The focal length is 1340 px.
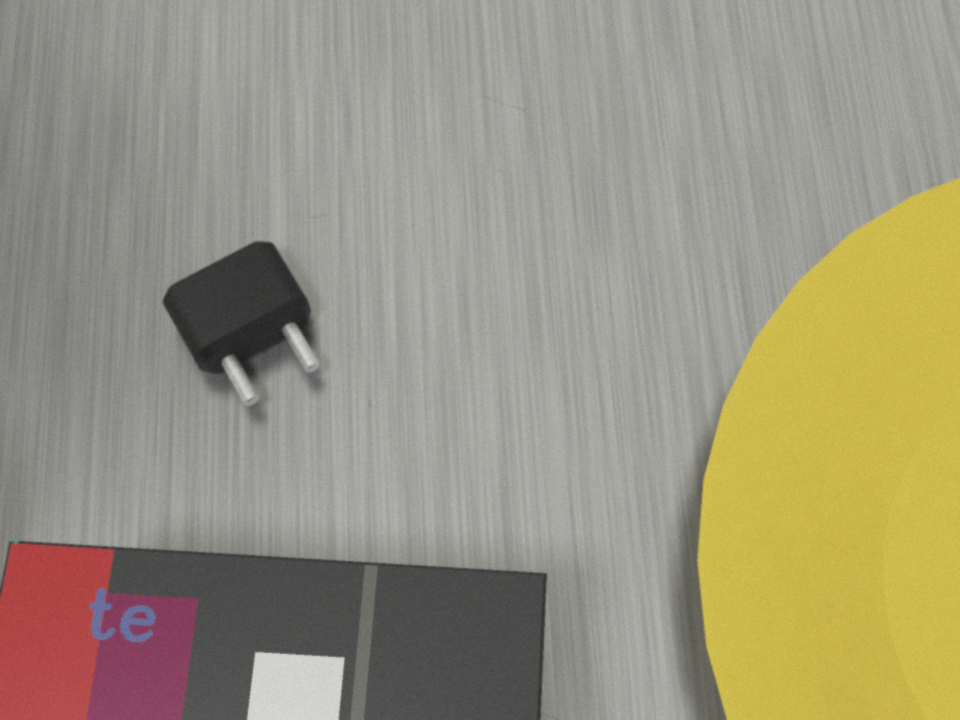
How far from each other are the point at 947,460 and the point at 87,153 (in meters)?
0.266

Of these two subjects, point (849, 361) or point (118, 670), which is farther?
point (849, 361)

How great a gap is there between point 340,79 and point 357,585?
0.188 m

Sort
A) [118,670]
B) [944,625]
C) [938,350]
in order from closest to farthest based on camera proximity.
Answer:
1. [118,670]
2. [944,625]
3. [938,350]

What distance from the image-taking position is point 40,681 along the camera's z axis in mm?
279

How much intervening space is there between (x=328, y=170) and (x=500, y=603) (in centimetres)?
16.9

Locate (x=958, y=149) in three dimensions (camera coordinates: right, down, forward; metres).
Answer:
(0.145, -0.064, 0.406)

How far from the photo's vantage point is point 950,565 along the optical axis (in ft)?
1.168

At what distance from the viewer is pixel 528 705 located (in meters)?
0.277

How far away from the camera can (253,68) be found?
0.417m

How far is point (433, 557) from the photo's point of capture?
361 mm

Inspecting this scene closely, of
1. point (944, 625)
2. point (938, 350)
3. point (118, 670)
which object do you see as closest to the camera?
point (118, 670)

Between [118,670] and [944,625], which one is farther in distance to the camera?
[944,625]

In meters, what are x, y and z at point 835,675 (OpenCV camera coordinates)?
(0.090, 0.080, 0.339)

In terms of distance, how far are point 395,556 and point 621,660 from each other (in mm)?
66

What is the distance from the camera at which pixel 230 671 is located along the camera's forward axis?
0.280m

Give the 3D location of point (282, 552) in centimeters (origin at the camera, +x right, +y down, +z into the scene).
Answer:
(-5.3, 5.2, 36.1)

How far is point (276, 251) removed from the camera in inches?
14.86

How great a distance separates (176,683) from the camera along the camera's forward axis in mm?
279

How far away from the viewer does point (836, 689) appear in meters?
0.338

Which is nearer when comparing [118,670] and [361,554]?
[118,670]

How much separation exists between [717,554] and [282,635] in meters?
0.116

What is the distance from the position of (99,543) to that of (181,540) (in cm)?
2.2
